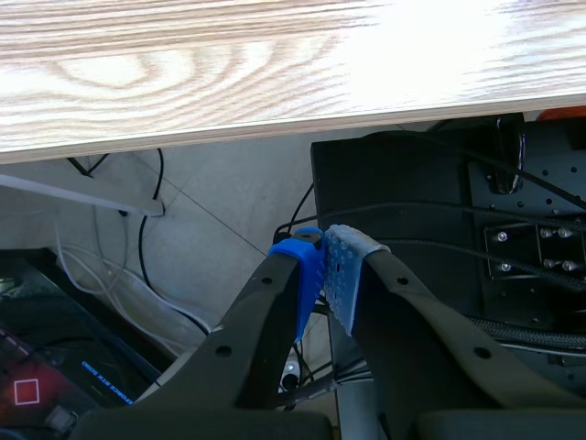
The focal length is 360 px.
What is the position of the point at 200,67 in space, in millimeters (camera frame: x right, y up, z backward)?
(-39, 65, -146)

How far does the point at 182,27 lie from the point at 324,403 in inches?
35.13

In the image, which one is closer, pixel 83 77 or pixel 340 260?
pixel 340 260

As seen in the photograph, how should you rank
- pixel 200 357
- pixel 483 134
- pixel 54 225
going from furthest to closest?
pixel 54 225 > pixel 483 134 > pixel 200 357

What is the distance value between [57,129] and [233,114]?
0.237 ft

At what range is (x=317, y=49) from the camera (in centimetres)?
14.7

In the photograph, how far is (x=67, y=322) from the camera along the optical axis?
761 millimetres

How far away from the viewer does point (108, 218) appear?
2.827ft

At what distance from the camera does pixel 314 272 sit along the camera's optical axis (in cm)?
11.4

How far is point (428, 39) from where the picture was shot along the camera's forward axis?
14.8 cm

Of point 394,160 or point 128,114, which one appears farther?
point 394,160

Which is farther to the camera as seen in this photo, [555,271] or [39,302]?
[39,302]

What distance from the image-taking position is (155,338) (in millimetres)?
839

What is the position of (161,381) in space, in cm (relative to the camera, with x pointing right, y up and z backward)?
(-23.6, -27.3, -63.1)

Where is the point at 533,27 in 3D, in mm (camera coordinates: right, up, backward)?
(99, 83, -148)

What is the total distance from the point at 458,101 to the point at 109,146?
14.7 centimetres

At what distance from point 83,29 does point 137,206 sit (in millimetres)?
606

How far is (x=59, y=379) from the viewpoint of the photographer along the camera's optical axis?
614 mm

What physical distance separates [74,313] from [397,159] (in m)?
0.740

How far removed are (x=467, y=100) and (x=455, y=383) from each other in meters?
0.124

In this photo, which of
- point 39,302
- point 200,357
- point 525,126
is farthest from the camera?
point 39,302

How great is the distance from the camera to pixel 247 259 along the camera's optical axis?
2.838ft

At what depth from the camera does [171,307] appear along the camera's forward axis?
2.809 ft
